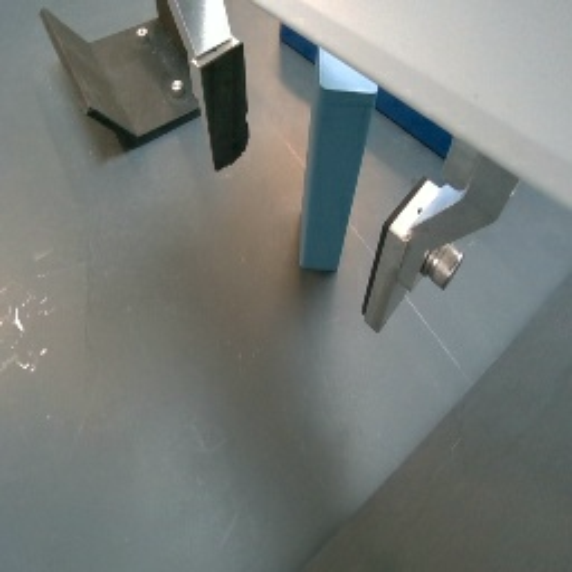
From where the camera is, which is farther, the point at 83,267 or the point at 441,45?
the point at 83,267

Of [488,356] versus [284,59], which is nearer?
[488,356]

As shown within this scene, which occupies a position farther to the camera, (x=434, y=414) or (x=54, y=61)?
(x=54, y=61)

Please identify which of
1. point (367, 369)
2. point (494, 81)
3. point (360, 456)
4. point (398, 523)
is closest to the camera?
point (494, 81)

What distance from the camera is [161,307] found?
21.7 centimetres

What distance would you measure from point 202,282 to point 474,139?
184 mm

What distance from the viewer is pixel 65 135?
0.28 m

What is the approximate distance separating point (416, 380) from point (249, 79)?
0.24m

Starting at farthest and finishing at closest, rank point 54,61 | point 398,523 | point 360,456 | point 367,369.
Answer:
point 54,61, point 367,369, point 360,456, point 398,523

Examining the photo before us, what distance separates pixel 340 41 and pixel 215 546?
0.17 meters

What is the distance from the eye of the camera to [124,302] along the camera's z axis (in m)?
0.22

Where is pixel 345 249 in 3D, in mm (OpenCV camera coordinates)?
(45, -19, 242)

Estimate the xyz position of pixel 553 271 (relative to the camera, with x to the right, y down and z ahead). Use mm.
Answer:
(190, -8, 240)

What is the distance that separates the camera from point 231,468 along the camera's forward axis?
0.588ft

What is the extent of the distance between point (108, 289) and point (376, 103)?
9.65 inches

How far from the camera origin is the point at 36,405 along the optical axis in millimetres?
189

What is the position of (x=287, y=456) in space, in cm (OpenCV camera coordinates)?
(0.4, 6.7, 18.2)

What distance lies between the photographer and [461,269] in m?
0.24

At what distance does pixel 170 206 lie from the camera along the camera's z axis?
25.2 cm

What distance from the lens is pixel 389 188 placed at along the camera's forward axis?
26.7 cm

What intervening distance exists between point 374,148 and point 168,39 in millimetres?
210

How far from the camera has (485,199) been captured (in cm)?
8.4
